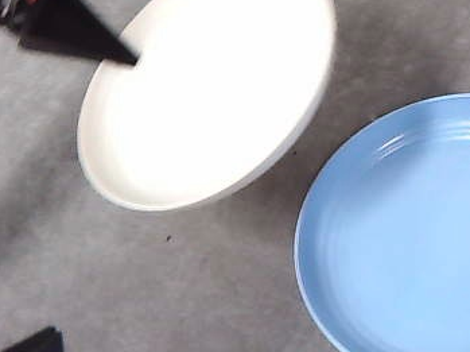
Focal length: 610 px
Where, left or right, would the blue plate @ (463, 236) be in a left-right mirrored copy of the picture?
left
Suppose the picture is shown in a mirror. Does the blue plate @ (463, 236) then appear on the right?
no
